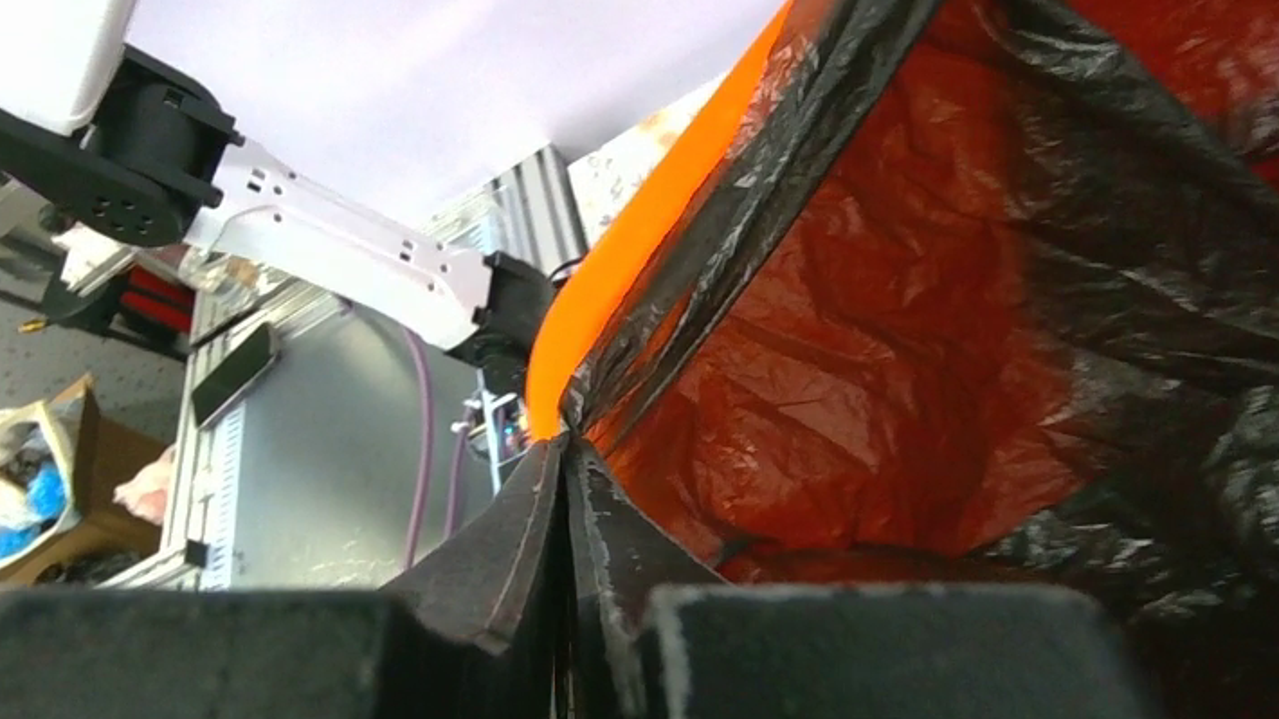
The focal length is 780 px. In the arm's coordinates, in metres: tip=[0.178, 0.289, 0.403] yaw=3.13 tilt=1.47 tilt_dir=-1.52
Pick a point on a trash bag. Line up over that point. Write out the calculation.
Trash bag: pixel (982, 274)
Where the gripper would land: (933, 716)
Error right in the image ≈ 0.085 m
Error up in the image ≈ 0.106 m
Image right, in the arm's axes = (cos(yaw), sin(yaw)) = (cos(3.13), sin(3.13)) = (-1.000, 0.012)
Image up, in the arm's axes = (-sin(yaw), cos(yaw)) = (-0.012, -1.000)
Move = error right · image right + error up · image up = 0.085 · (-1.000, 0.012) + 0.106 · (-0.012, -1.000) = (-0.086, -0.105) m
New position = tip + move = (0.178, 0.289) + (-0.086, -0.105) = (0.092, 0.184) m
Length of the move = √((-0.086)² + (-0.105)²) = 0.136 m
Lined up already (within 0.02 m)? 0.136 ≥ 0.02, so no
